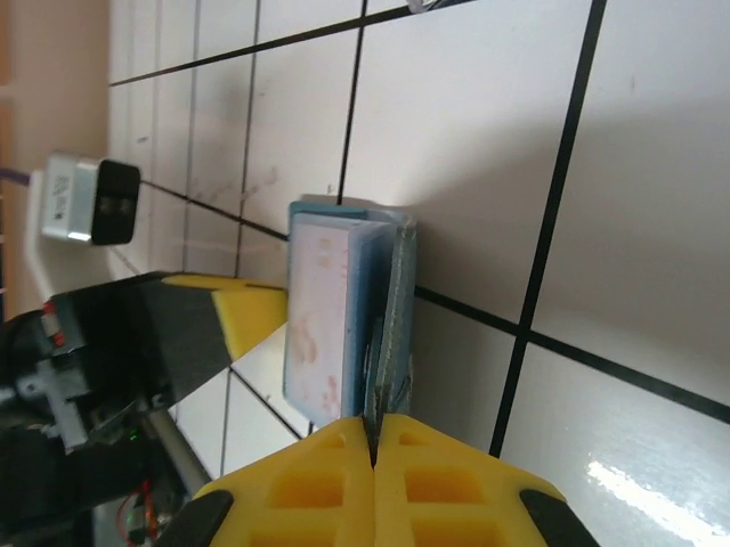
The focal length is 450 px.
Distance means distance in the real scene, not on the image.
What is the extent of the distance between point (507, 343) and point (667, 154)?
66mm

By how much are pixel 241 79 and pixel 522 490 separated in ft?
0.915

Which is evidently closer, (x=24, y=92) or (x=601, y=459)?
(x=601, y=459)

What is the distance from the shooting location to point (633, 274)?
0.111 meters

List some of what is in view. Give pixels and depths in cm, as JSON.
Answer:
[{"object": "card", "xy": [321, 331], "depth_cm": 19.0}]

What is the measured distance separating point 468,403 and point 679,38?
0.378 ft

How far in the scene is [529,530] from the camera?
5.4 centimetres

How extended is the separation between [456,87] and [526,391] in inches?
3.97

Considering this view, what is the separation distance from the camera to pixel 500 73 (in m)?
0.138

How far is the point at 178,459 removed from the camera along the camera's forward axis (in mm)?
381

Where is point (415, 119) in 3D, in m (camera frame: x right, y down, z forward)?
(0.019, -0.059, 0.165)

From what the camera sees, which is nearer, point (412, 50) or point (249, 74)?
point (412, 50)

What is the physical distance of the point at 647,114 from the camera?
0.107m

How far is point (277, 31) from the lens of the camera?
0.239 meters

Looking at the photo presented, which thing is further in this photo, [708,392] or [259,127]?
[259,127]

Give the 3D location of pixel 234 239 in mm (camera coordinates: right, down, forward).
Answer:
(-84, -25, 290)

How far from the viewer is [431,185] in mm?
161

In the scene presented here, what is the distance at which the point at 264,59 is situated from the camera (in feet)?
0.824
